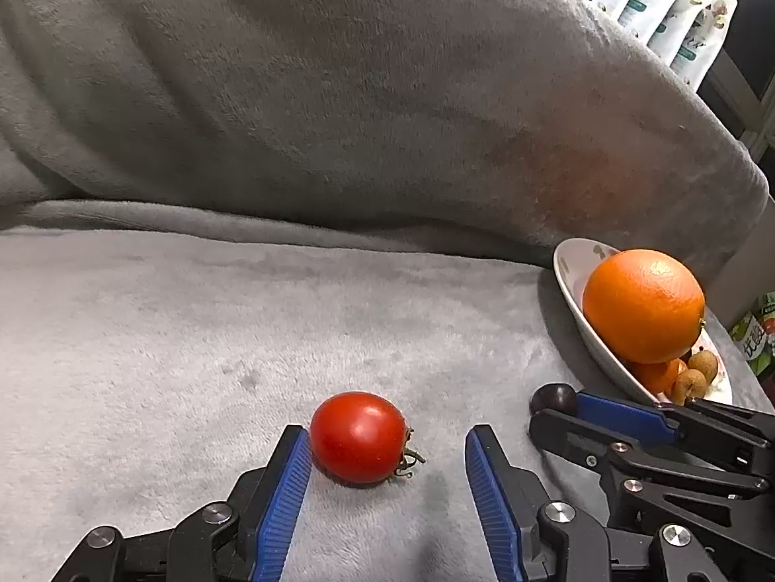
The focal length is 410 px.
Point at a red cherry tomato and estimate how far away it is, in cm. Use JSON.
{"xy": [358, 435], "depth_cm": 12.8}
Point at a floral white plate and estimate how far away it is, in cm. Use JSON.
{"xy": [578, 255], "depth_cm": 28.4}
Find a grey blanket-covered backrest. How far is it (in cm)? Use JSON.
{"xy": [350, 61], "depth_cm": 15.4}
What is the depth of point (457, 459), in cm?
16.1
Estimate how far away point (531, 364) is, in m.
0.217
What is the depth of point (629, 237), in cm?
31.2
